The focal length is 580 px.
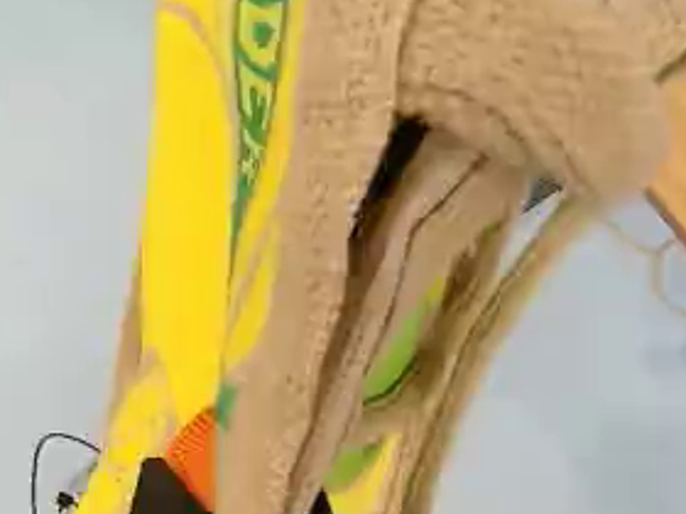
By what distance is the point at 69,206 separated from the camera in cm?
127.1

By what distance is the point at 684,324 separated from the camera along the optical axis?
50.60 inches

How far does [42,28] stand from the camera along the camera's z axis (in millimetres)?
1237

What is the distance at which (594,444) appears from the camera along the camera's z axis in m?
1.298

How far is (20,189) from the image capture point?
1267 mm

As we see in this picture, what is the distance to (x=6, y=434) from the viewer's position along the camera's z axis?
4.306 ft

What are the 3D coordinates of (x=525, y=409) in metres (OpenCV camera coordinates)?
(0.376, 0.330, 1.298)

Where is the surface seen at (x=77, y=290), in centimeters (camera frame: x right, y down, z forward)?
(-62.1, 7.4, 128.6)

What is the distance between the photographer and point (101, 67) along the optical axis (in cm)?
124.4

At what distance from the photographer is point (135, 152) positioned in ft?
4.134

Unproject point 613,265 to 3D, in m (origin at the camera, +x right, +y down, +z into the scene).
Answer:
(0.516, 0.028, 1.279)

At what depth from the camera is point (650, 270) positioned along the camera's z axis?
4.199 feet
